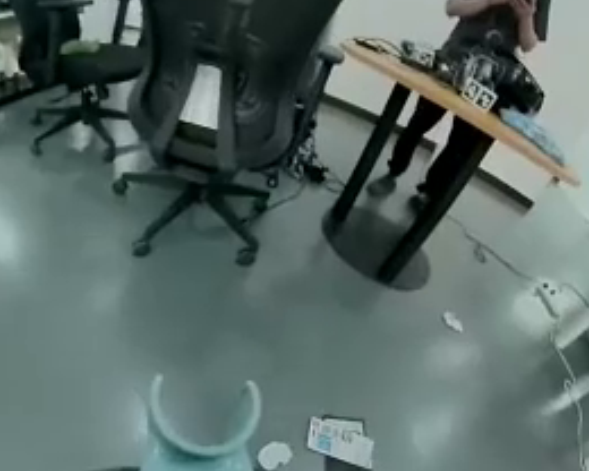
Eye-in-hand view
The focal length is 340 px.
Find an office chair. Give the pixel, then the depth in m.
(x=227, y=23), 0.9 meters

